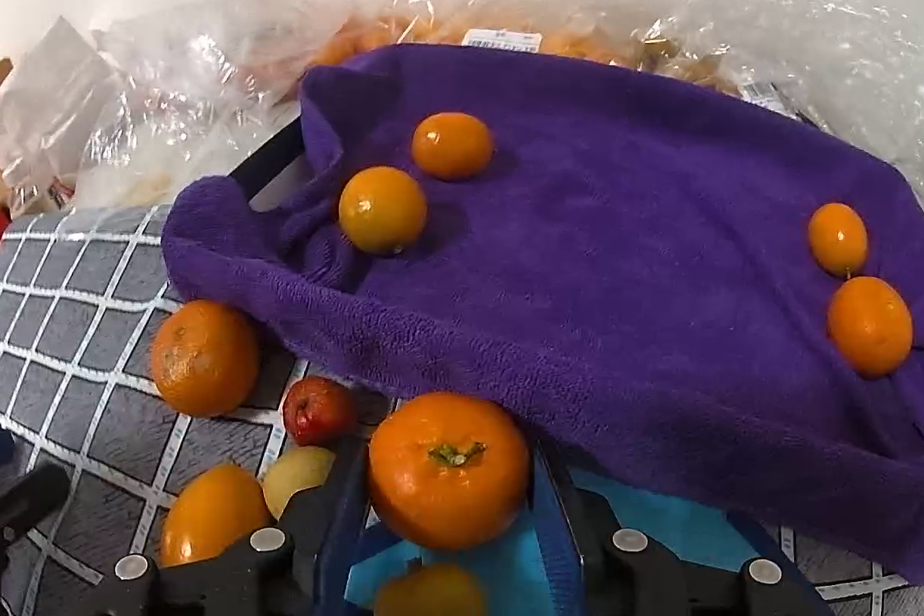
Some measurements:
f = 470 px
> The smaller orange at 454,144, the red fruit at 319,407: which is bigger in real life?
The smaller orange
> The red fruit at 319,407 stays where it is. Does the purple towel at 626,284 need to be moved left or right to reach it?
Left
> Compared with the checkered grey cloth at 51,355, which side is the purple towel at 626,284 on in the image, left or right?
Right
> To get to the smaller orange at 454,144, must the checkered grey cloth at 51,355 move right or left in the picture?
Right
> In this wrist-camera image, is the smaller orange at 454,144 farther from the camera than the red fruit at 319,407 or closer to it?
Farther
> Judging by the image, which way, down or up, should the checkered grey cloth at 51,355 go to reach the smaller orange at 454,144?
Up
